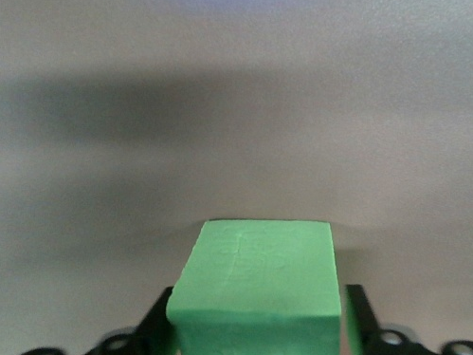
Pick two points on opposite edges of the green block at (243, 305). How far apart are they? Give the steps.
Actual size: about 5.7 cm
Opposite edges: (168, 305), (339, 305)
Apparent size = 339 - 168 = 171 px
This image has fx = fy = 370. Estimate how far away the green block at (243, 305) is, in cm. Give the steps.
Distance from the camera = focal length * actual size / apparent size = 370 * 5.7 / 171 = 12.3 cm
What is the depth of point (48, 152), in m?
0.17
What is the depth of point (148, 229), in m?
0.18
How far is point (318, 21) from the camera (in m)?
0.14
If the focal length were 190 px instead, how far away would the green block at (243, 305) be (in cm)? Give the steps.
Distance from the camera = focal length * actual size / apparent size = 190 * 5.7 / 171 = 6.3 cm
